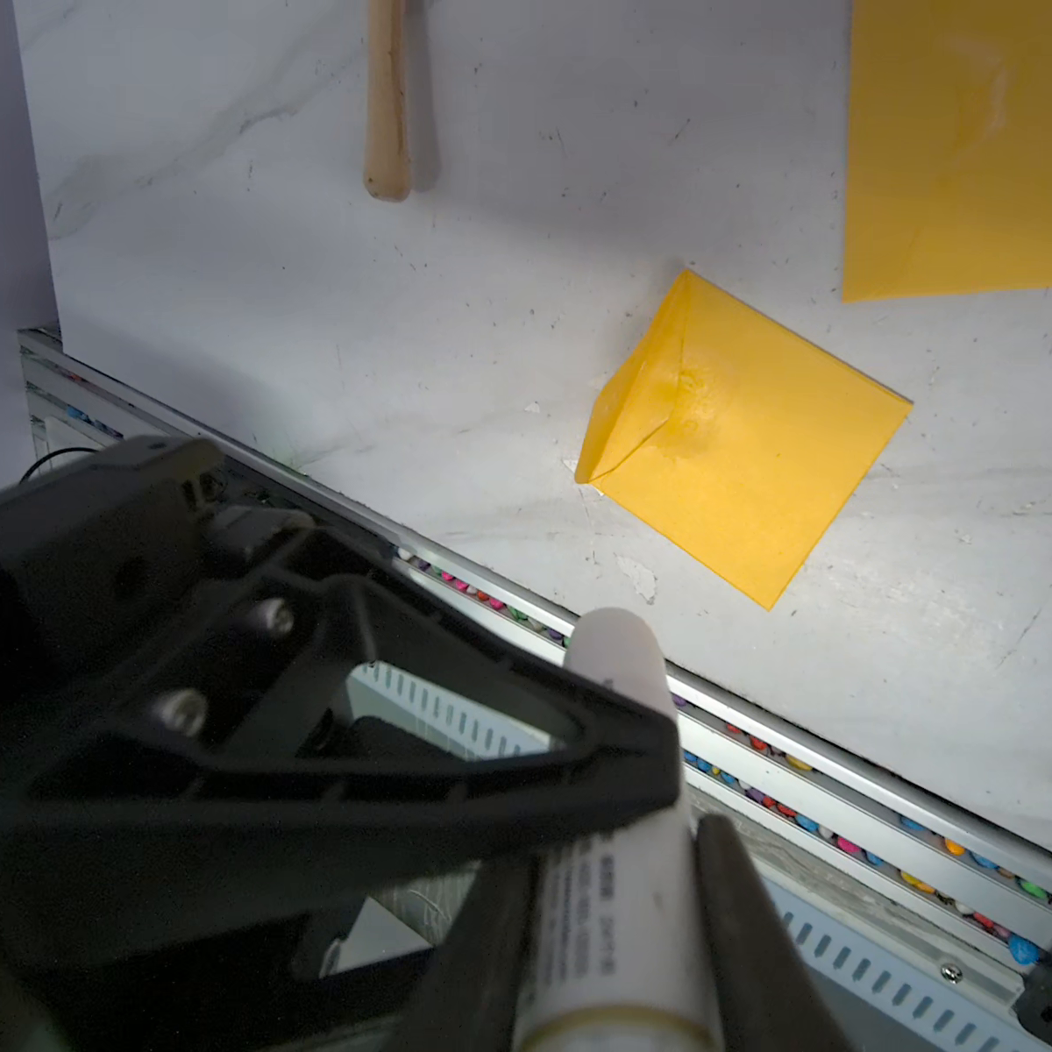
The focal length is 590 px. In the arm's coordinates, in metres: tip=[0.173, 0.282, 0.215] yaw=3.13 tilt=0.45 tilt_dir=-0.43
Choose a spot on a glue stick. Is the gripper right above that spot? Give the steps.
Glue stick: at (617, 984)
Spot straight below the gripper: (791, 512)
Gap right in the image: about 0.012 m, after correcting for the viewing angle (in raw pixels, the point is left of the landing spot)
Gap up in the image: about 0.013 m, after correcting for the viewing angle (in raw pixels, the point is below the landing spot)
Image right, in the arm's axes = (cos(yaw), sin(yaw)) = (cos(3.13), sin(3.13)) = (-1.000, 0.012)
Image up, in the arm's axes = (-sin(yaw), cos(yaw)) = (-0.012, -1.000)
Move = gap right * image right + gap up * image up = 0.012 * (-1.000, 0.012) + 0.013 * (-0.012, -1.000) = (-0.012, -0.013) m
Target = tip + move = (0.173, 0.282) + (-0.012, -0.013) = (0.161, 0.269) m
Length of the move = sqrt((-0.012)^2 + (-0.013)^2) = 0.018 m
Lined up (within 0.02 m)? 0.018 < 0.02, so yes
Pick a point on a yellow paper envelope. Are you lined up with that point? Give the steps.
Yellow paper envelope: at (1033, 118)
Spot straight below the gripper: (791, 512)
Gap right in the image: about 0.067 m
Gap up in the image: about 0.141 m
Image right, in the arm's axes = (cos(yaw), sin(yaw)) = (cos(3.13), sin(3.13)) = (-1.000, 0.012)
Image up, in the arm's axes = (-sin(yaw), cos(yaw)) = (-0.012, -1.000)
Move = gap right * image right + gap up * image up = 0.067 * (-1.000, 0.012) + 0.141 * (-0.012, -1.000) = (-0.069, -0.140) m
Target = tip + move = (0.173, 0.282) + (-0.069, -0.140) = (0.104, 0.142) m
Length of the move = sqrt((-0.069)^2 + (-0.140)^2) = 0.156 m
Lined up (within 0.02 m)? 0.156 >= 0.02, so no
